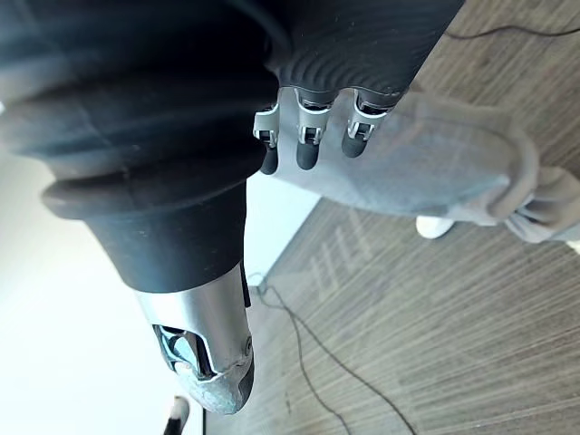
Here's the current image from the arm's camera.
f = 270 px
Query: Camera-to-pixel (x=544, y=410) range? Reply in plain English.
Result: Seen from the camera, pixel (x=544, y=410) lies at a depth of 49.0 cm.
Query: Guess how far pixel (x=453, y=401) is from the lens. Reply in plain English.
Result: Pixel (x=453, y=401) appears at a camera distance of 64.0 cm.
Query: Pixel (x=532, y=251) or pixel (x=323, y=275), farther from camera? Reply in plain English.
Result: Between pixel (x=532, y=251) and pixel (x=323, y=275), the more distant from the lens is pixel (x=323, y=275).
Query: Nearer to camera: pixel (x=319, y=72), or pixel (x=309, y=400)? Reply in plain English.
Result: Pixel (x=319, y=72) and pixel (x=309, y=400) differ in depth, and the closer of them is pixel (x=319, y=72).
